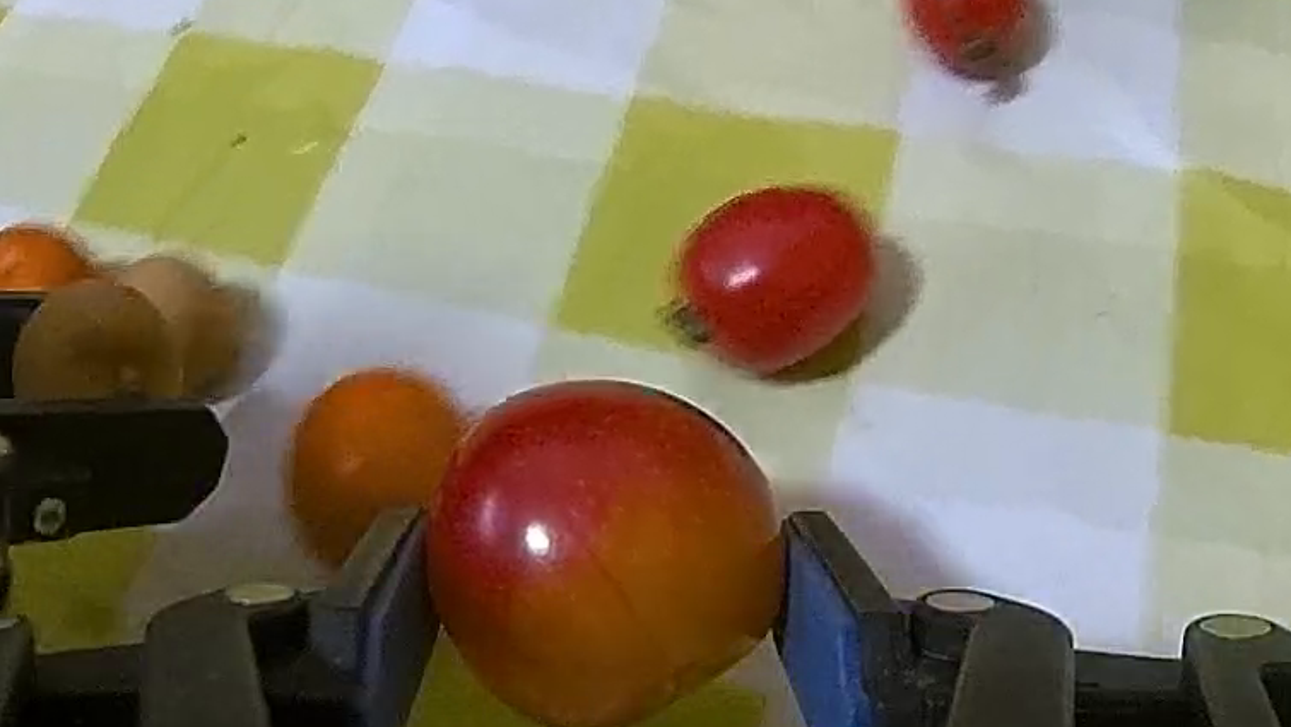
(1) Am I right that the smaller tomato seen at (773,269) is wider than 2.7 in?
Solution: no
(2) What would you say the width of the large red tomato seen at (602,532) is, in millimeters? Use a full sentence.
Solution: The span of the large red tomato seen at (602,532) from edge to edge is 37 mm.
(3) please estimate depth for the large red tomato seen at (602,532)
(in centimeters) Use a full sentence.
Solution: The large red tomato seen at (602,532) is at a depth of 12.5 cm.
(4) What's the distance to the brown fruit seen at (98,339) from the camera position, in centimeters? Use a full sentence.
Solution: The camera is separated from the brown fruit seen at (98,339) by 18.4 cm.
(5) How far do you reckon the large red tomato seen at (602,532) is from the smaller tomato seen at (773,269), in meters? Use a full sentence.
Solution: The vector from the large red tomato seen at (602,532) to the smaller tomato seen at (773,269) has a length of 0.091 m.
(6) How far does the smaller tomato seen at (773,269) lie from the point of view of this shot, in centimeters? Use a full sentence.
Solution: The camera sees the smaller tomato seen at (773,269) at a depth of 20.8 cm.
